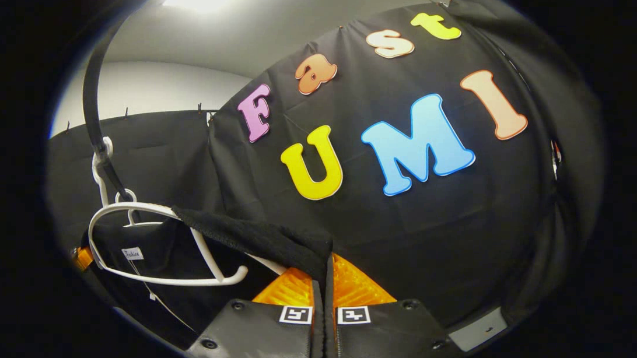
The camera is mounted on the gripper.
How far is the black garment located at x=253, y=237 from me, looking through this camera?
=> 13 centimeters
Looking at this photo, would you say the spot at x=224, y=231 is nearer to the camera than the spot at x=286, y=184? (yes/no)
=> yes
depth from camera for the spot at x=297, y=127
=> 79 centimeters
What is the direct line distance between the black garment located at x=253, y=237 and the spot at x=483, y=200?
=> 63 centimeters
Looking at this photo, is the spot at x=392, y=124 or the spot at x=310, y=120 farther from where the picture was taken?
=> the spot at x=310, y=120
